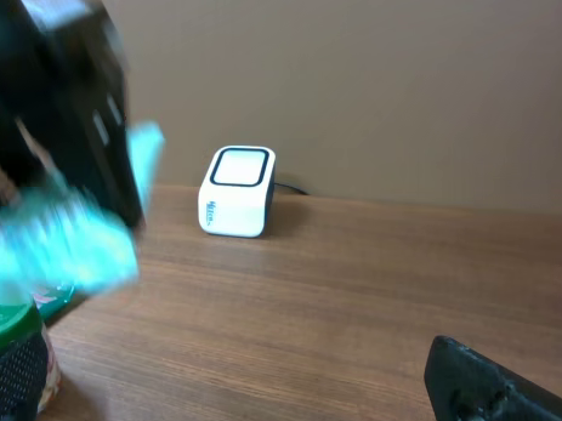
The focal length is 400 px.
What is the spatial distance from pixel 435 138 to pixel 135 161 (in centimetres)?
50.4

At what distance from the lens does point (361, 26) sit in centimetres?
53.4

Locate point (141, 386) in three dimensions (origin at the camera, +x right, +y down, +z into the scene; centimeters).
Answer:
(-11.1, 14.0, 30.2)

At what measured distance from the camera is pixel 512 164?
58.1 centimetres

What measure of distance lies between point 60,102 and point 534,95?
0.582 meters

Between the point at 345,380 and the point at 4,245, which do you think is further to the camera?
the point at 345,380

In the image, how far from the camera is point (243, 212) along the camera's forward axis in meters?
0.509

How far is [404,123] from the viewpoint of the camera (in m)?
0.581

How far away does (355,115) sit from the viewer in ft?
1.929

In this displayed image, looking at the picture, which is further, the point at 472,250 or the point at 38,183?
the point at 472,250

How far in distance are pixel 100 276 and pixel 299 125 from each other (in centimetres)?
50.2

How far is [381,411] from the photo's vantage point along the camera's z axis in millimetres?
295

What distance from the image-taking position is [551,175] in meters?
0.579

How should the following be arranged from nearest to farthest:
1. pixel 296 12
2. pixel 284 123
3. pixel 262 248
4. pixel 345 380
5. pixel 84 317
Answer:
pixel 345 380, pixel 84 317, pixel 262 248, pixel 296 12, pixel 284 123

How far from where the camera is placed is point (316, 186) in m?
0.649

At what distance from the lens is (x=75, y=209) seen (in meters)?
0.145

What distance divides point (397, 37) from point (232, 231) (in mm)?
335

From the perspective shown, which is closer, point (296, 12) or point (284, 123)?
point (296, 12)

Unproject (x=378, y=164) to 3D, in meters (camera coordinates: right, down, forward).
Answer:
(0.144, -0.070, 0.614)

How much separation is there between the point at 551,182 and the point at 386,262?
0.286 m

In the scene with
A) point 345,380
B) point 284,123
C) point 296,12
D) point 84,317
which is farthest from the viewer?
point 284,123

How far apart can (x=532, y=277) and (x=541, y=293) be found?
28 millimetres

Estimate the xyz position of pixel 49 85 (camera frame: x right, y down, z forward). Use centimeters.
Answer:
(-7.8, -4.2, 12.4)
